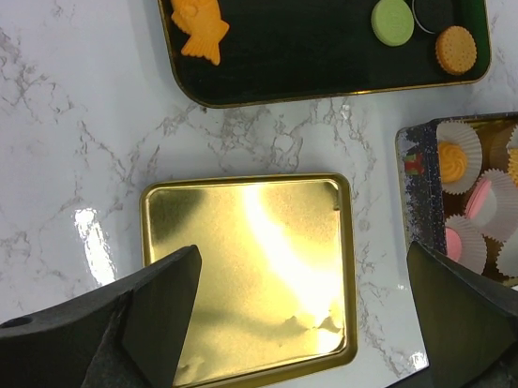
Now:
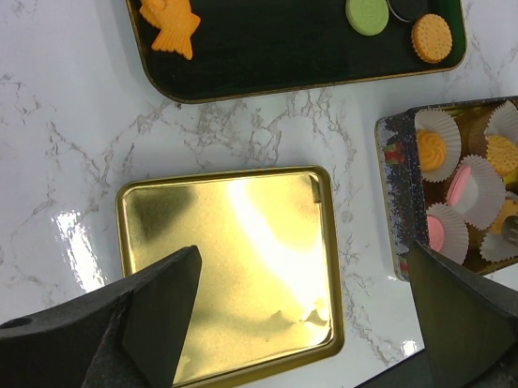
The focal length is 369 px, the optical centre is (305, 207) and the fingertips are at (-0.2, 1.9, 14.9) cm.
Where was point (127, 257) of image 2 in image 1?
[148, 256]
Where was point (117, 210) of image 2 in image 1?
[141, 209]
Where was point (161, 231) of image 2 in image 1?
[182, 232]
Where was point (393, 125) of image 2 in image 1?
[414, 135]
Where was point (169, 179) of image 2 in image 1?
[191, 181]
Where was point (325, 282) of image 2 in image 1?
[340, 289]
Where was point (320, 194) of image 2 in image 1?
[339, 202]
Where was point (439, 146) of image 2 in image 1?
[460, 158]
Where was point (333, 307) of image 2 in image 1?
[347, 315]
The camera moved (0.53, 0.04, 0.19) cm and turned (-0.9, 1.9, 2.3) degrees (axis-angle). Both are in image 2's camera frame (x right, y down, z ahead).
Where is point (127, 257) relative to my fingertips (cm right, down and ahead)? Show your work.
In image 1: (148, 256)
Lens distortion: small
With the camera's turn undone = (148, 256) rotated by (0.9, -1.9, -2.3) degrees = (136, 257)
Shift in x = 136 - 127 = 9 px, too small to triangulate
Estimated depth ~ 26.9 cm
Right of the camera = (x - centre x) * depth / focal length = (127 - 305) * 26.9 / 369 = -13.0 cm
Down from the camera = (y - centre y) * depth / focal length = (257 - 207) * 26.9 / 369 = 3.6 cm
Offset = (right, down, depth) - fingertips = (-13.0, 3.6, 26.9) - (-0.2, 1.9, 14.9) = (-12.8, 1.7, 12.0) cm
Between the fingers? no
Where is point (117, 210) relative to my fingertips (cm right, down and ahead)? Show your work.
In image 1: (141, 209)
Lens distortion: small
With the camera's turn undone = (141, 209) rotated by (0.9, -1.9, -2.3) degrees = (126, 210)
Shift in x = 126 - 117 = 9 px, too small to triangulate
Estimated depth ~ 25.9 cm
Right of the camera = (x - centre x) * depth / focal length = (117 - 305) * 25.9 / 369 = -13.2 cm
Down from the camera = (y - centre y) * depth / focal length = (210 - 207) * 25.9 / 369 = 0.2 cm
Offset = (right, down, depth) - fingertips = (-13.2, 0.2, 25.9) - (-0.2, 1.9, 14.9) = (-13.0, -1.7, 11.0) cm
Between the fingers? no
